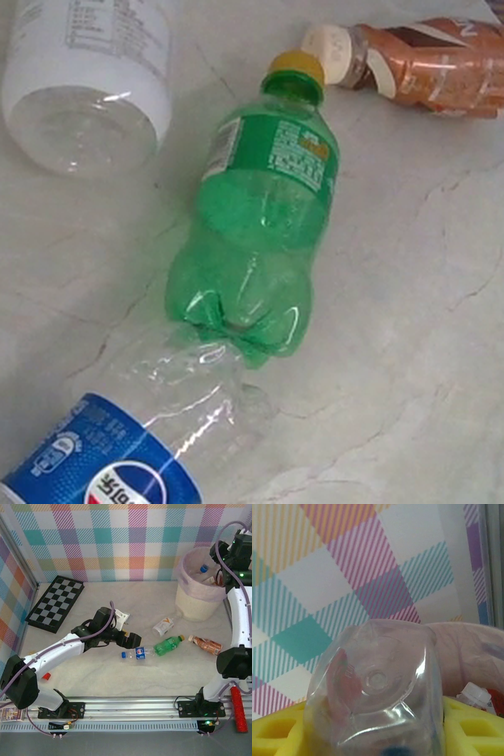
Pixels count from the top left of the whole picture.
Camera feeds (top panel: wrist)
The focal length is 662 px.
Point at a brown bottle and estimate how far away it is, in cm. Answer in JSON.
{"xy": [439, 64], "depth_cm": 38.5}
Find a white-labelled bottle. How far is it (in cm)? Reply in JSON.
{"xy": [94, 17], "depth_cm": 24.1}
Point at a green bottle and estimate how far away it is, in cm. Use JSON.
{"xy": [254, 219], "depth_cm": 26.9}
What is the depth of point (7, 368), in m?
0.26
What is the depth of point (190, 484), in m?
0.22
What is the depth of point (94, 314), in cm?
28.0
